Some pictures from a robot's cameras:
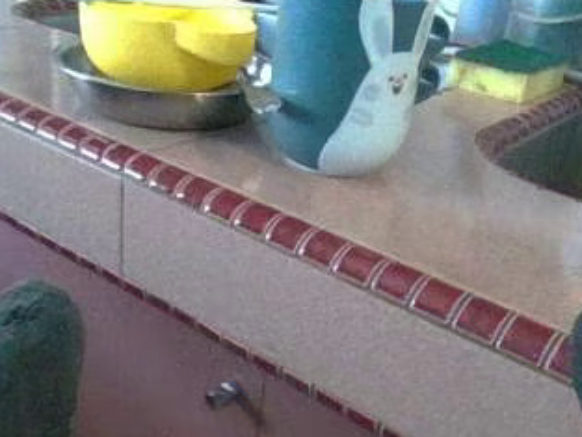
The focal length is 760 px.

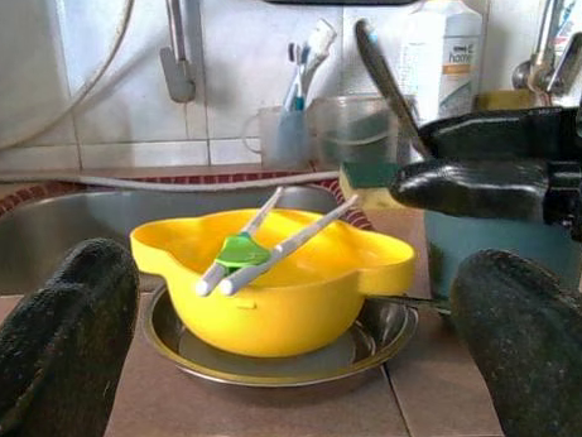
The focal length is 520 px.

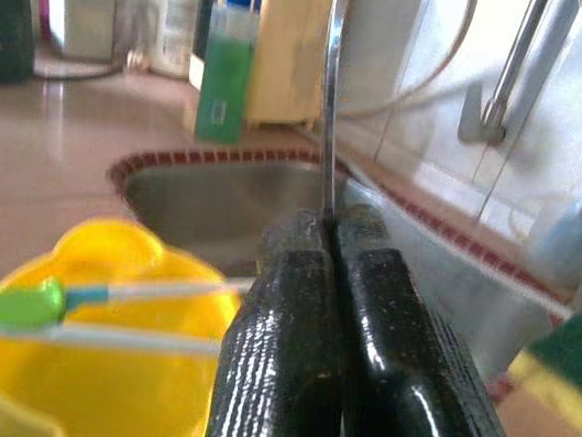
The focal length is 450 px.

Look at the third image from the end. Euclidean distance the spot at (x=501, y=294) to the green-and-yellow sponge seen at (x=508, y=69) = 349 mm
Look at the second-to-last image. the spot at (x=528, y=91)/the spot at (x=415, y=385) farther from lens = The spot at (x=528, y=91)
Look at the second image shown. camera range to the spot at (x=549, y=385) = 74 mm
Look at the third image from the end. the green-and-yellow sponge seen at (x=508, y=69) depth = 623 mm
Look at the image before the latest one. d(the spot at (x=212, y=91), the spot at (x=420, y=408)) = 574 mm
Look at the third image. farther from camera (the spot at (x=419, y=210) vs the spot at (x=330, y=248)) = The spot at (x=419, y=210)
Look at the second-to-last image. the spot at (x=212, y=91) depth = 716 mm
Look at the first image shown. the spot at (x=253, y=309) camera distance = 378 mm
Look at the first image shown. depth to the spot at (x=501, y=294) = 321 mm
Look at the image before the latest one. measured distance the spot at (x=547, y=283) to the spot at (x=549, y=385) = 18 mm
